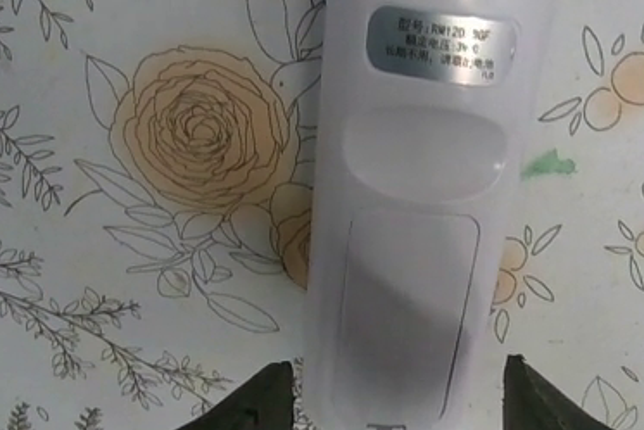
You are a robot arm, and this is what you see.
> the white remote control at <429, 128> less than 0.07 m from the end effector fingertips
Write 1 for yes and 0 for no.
1
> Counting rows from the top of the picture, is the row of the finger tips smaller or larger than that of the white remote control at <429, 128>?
larger
